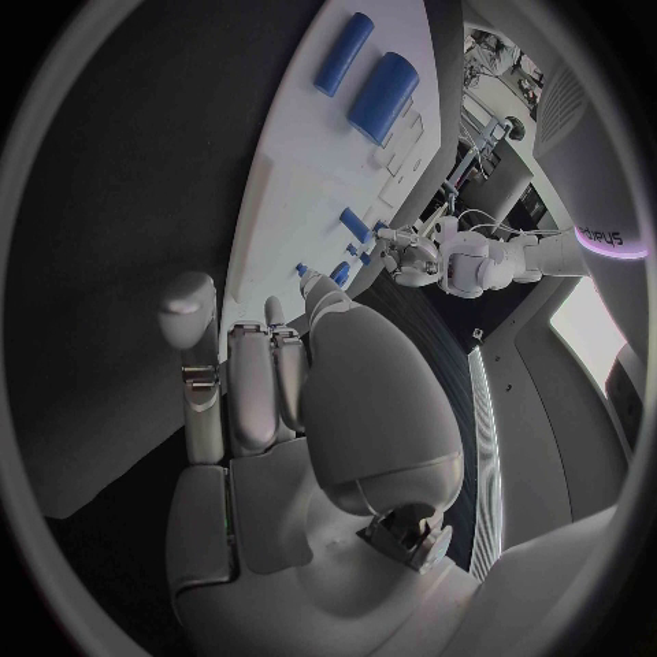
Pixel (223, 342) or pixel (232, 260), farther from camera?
pixel (223, 342)

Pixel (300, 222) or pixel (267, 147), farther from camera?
pixel (300, 222)

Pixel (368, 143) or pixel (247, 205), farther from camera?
pixel (368, 143)

